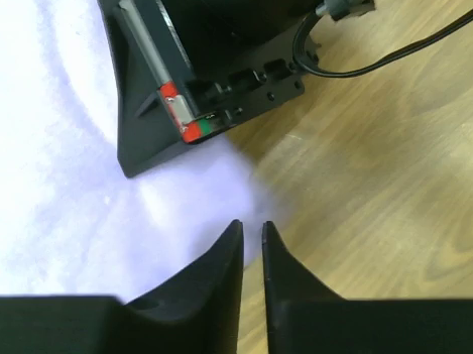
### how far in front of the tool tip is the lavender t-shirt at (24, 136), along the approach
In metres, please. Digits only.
0.07

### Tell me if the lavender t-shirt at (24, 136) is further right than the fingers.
no

